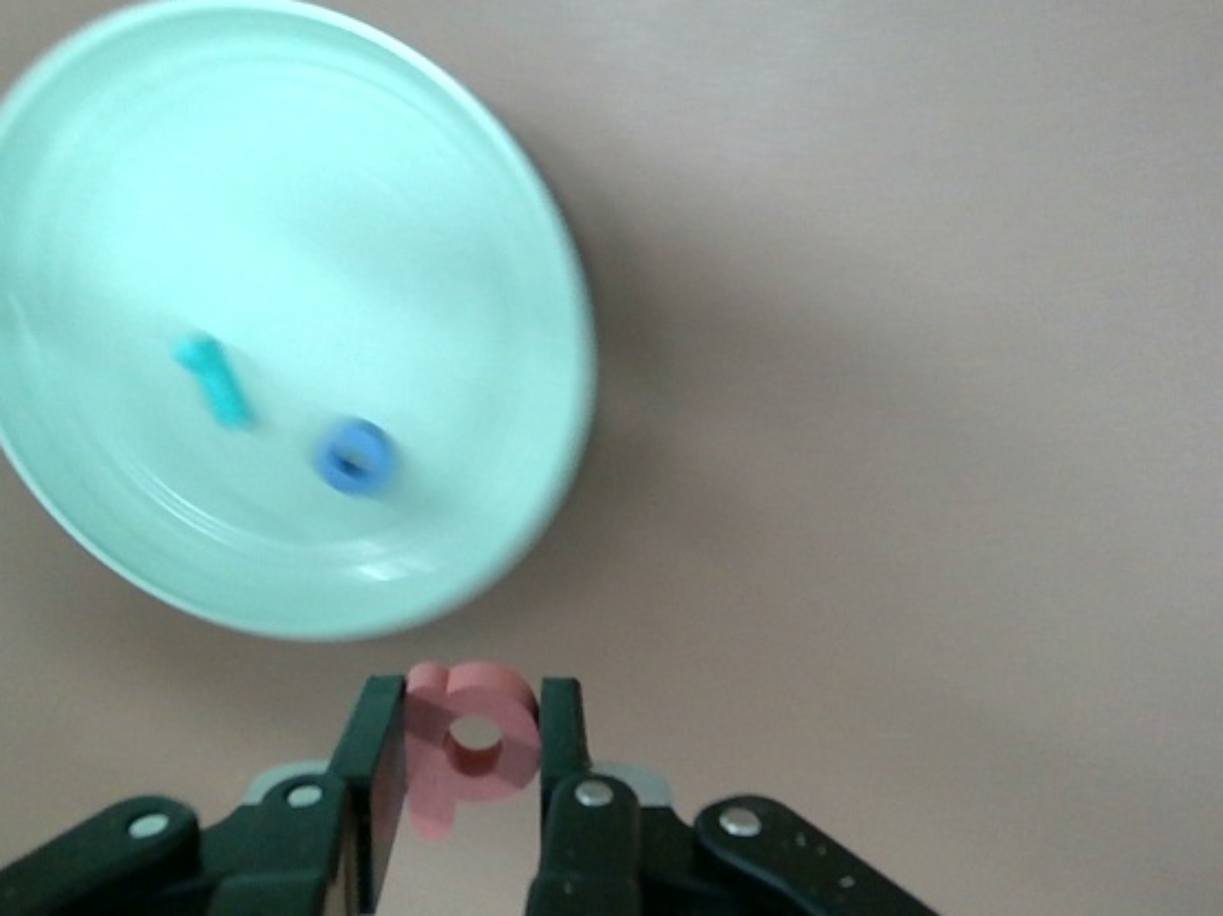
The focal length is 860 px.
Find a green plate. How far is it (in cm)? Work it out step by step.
Position in the image: (235, 171)
Endpoints: (29, 72), (516, 559)
Span in the image = √((516 - 29)² + (559 - 72)²) = 689 px
True span ≈ 19.7 cm
Depth = focal length · true span / span in the image = 860 · 19.7 / 689 = 24.6 cm
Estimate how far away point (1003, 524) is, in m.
0.27
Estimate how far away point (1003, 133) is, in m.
0.23
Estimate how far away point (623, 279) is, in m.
0.26
